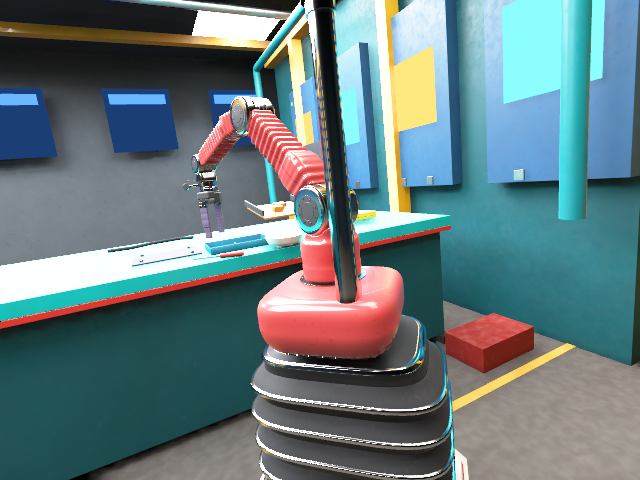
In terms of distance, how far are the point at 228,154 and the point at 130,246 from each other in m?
4.316

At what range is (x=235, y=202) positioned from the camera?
620.9 cm

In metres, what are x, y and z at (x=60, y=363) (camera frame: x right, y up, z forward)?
(-0.971, -0.462, 1.287)

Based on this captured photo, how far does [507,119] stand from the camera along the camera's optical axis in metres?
1.974

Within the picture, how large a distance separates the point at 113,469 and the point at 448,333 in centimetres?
174.5

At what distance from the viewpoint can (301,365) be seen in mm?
811

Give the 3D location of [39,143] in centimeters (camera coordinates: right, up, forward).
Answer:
(-383.3, 131.9, 470.0)

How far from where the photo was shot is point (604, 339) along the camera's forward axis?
5.956 feet

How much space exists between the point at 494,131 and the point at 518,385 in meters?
1.414

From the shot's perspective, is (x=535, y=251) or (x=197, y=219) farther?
(x=197, y=219)

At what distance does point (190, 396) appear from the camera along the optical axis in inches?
59.65

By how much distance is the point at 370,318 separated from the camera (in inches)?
27.28

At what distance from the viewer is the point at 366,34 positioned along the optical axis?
3.112 meters

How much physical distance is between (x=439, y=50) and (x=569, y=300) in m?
1.764

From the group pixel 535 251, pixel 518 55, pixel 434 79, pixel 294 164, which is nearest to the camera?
pixel 294 164

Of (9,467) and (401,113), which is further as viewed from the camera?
(401,113)

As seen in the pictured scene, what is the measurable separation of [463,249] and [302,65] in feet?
10.107

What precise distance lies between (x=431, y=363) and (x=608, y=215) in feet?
4.901

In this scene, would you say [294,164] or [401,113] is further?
[401,113]

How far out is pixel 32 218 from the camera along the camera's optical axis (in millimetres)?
4953

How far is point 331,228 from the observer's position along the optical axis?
0.701 metres

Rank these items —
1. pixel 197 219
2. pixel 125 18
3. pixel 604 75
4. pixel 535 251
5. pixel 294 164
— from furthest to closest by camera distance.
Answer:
pixel 197 219 > pixel 125 18 > pixel 535 251 > pixel 604 75 > pixel 294 164

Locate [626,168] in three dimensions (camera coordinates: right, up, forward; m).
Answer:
(1.361, 0.318, 1.527)
